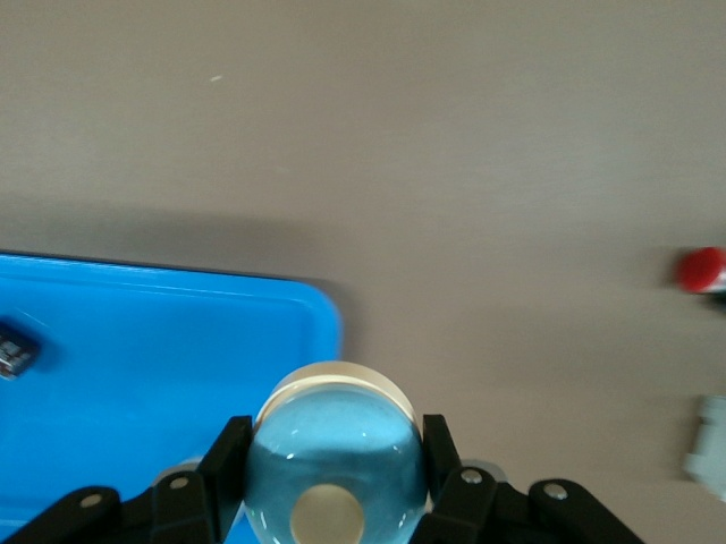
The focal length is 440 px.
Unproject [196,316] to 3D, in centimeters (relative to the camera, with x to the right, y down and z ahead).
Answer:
(-13.4, 3.4, 34.8)

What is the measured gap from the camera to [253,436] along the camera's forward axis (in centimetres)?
14.2

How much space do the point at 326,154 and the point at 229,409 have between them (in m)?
0.221

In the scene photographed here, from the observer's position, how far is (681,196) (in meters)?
0.345

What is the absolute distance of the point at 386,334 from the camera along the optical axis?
14.09 inches

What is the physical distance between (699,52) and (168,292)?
17.47 inches

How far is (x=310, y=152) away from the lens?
33.2 cm

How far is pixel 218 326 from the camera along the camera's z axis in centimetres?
35.0

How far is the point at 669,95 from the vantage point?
1.087 feet

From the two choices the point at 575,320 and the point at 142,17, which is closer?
the point at 142,17

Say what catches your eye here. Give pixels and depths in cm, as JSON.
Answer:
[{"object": "light blue bell", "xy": [329, 453], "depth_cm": 12.3}]

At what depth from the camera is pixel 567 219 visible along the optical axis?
346 mm

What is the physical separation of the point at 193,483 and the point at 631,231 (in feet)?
1.181

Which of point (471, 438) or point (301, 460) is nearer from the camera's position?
point (301, 460)

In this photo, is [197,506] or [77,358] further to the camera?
[77,358]

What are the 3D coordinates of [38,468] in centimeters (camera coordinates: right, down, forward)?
(-27.6, 16.4, 36.6)

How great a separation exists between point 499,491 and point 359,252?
0.815 feet

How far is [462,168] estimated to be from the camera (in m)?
0.337
